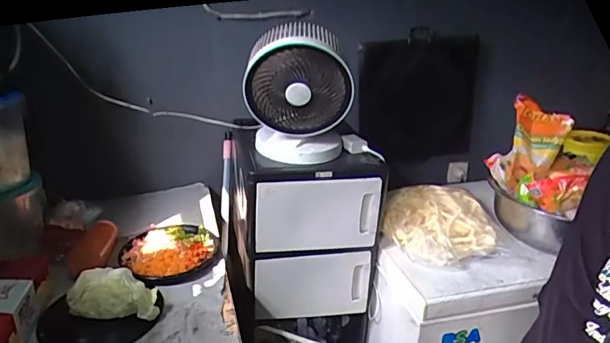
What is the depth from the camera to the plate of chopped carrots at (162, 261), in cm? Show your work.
Opposite edges: (118, 262), (220, 247)
True span parallel to the image plane ≈ 24.4 cm
Apparent span = √((220 − 118)² + (262 − 247)²) = 103 px
Focal length ≈ 460 px
Depth = focal length × true span / apparent span = 460 × 24.4 / 103 = 109.0 cm
